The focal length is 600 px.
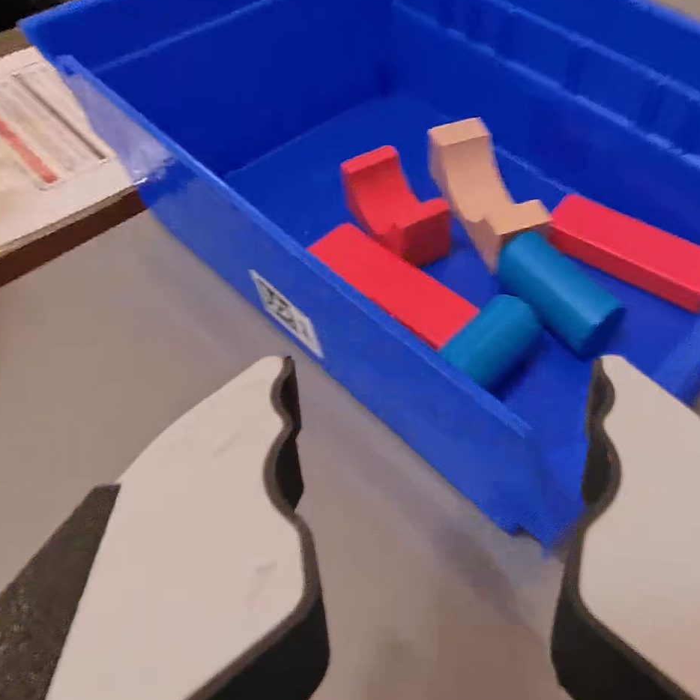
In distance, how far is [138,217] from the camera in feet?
1.22

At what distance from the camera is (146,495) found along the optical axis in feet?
0.30

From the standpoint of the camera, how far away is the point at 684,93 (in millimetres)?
269

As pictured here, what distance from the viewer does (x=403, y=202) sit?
338mm

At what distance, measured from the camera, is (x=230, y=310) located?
1.059 ft

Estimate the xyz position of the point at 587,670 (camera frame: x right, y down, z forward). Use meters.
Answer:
(0.028, 0.038, 0.065)

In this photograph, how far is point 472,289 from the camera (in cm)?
31.2

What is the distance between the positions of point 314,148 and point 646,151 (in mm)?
196

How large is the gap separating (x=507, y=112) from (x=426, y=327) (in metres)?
0.16

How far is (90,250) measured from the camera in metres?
0.36

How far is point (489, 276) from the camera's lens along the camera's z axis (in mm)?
317

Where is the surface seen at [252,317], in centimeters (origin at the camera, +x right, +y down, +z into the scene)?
(-4.5, -1.5, 31.8)

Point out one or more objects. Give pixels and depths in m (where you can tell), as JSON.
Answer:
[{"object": "tan arch block", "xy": [477, 188], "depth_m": 0.339}, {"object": "blue bin", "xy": [208, 16], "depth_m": 0.333}, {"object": "red arch block", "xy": [391, 200]}]
